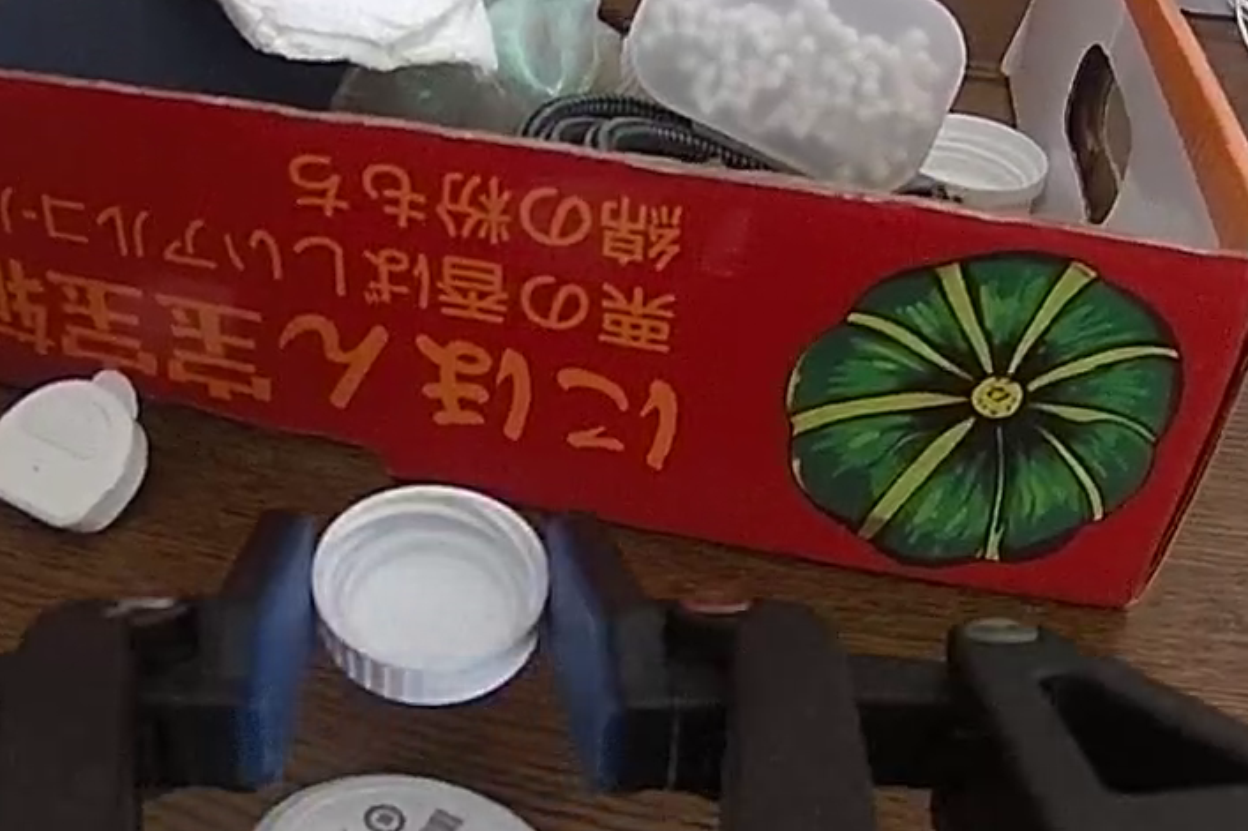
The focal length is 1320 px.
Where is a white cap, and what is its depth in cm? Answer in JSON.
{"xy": [429, 593], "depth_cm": 13.0}
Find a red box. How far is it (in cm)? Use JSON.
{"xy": [429, 300], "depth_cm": 20.3}
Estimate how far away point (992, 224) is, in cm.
16.6
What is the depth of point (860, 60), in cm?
24.4
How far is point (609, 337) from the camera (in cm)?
19.5
